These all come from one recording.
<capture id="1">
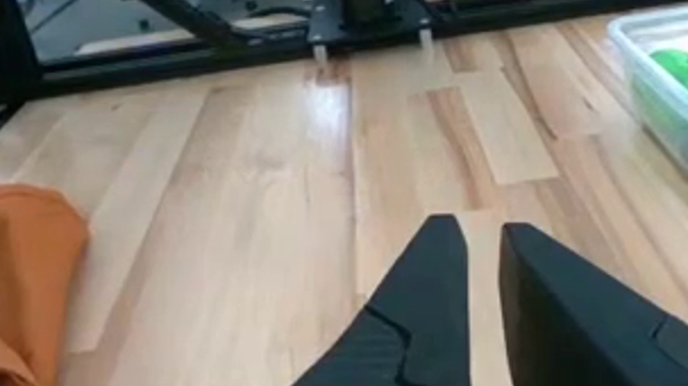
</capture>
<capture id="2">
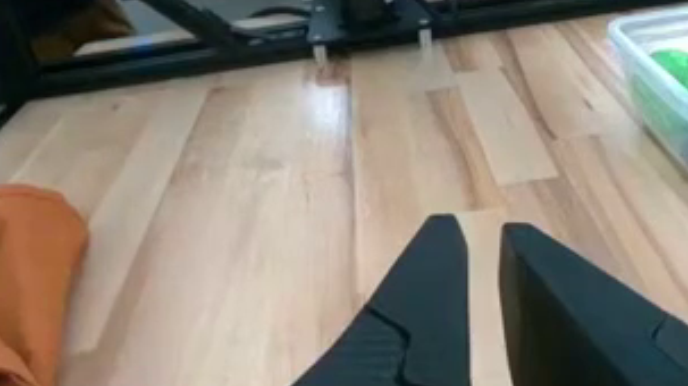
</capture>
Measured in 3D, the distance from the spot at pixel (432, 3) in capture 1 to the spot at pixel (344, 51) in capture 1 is 113 millimetres.
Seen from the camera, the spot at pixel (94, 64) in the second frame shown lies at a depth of 810 millimetres.
